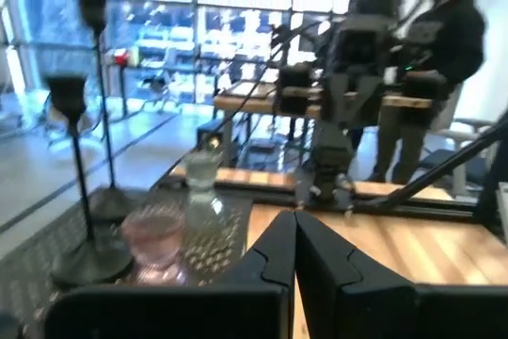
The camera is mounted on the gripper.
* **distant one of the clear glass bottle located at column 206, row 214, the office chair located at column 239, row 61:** the office chair
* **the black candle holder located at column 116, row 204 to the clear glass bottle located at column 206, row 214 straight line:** 110 mm
